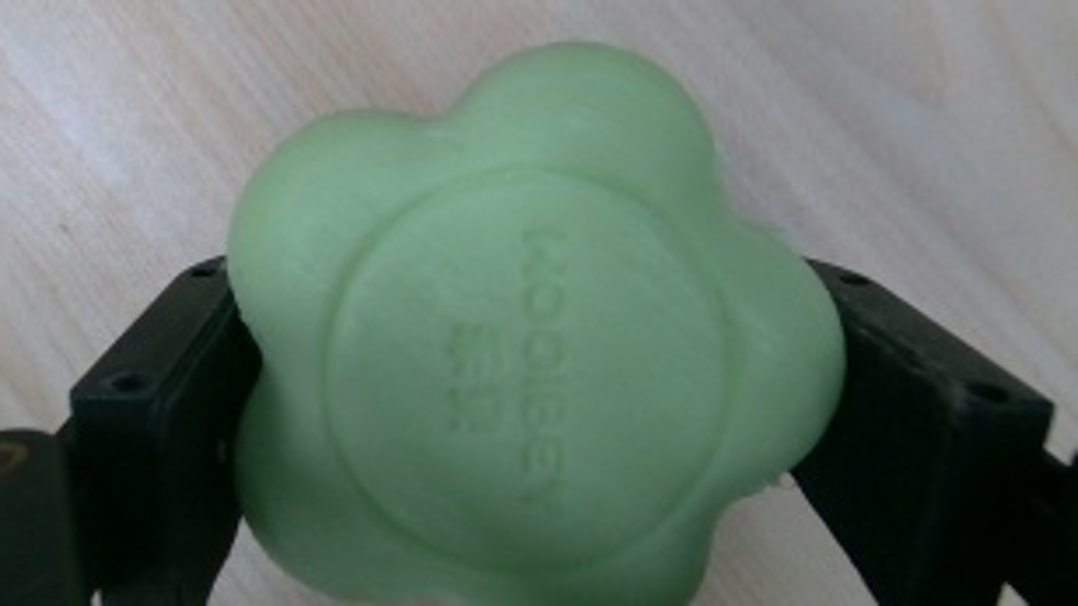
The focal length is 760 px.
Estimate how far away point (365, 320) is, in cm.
6.9
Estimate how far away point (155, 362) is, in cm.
7.0
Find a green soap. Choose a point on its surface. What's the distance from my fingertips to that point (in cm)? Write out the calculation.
Where the fingertips would meet: pixel (499, 285), depth ≈ 11.2 cm
Green soap: pixel (551, 345), depth ≈ 6.8 cm
Forward = object depth - fingertip depth = 6.8 - 11.2 = -4.4 cm
Right of the fingertips ≈ 0.1 cm
Down from the fingertips ≈ 0.3 cm
Straight-line distance = sqrt(forward^2 + right^2 + down^2) = sqrt((-4.4)^2 + 0.1^2 + 0.3^2) = 4.4 cm
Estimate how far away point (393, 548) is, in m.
0.07
